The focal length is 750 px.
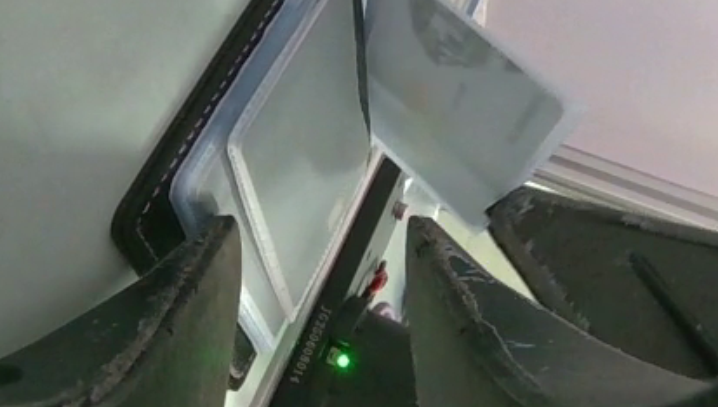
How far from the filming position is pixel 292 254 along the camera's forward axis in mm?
198

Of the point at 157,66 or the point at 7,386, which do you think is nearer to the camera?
the point at 7,386

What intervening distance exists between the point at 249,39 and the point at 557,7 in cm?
44.4

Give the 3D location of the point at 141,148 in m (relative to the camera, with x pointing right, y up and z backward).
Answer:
(-0.035, 0.009, -0.118)

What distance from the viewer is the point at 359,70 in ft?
0.63

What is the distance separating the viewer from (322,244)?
224 mm

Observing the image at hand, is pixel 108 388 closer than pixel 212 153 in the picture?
Yes

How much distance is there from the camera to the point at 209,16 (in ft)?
0.41

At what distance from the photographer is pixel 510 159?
185 mm

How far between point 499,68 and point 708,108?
0.46 meters

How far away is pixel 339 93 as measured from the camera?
18.9cm

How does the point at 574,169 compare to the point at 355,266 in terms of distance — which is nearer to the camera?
the point at 355,266

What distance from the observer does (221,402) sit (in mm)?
129

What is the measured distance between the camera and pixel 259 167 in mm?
155

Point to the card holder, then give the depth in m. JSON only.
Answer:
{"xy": [254, 70], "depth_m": 0.142}

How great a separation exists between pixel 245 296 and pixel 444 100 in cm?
6.8

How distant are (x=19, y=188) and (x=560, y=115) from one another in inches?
4.50

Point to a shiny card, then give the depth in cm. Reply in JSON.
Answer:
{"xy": [299, 140], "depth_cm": 17.3}

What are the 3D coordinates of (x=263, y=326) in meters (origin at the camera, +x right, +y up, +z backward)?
(-0.025, -0.032, -0.196)
